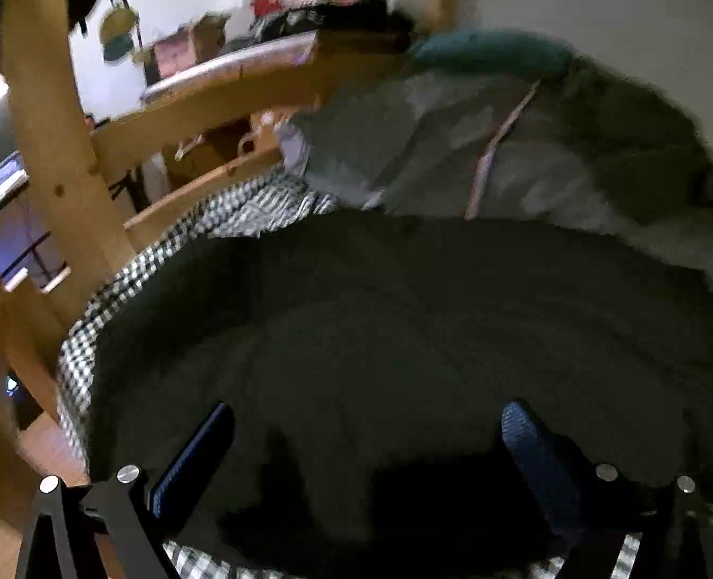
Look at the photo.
Question: With point (462, 401) as zero, what's the depth of point (152, 384)? Use mm.
Answer: 22 millimetres.

Question: depth from camera for point (525, 326)
Use mm.
Answer: 174 millimetres.

Question: What's the camera-distance offset of point (472, 115) beyond point (328, 218)? Use mm.
Answer: 207 millimetres.

Question: Can you tell how far the dark garment at pixel (401, 344) is from the camera? Use mm.
Answer: 170 millimetres.

Question: What's the depth to point (338, 241)? Use mm.
Answer: 242 millimetres.

Question: So how far is point (472, 115) from the dark garment at pixel (401, 344)? Use mm.
Answer: 475 millimetres.

Question: Quick one: depth of point (437, 67)? Use mm.
Answer: 643 millimetres.

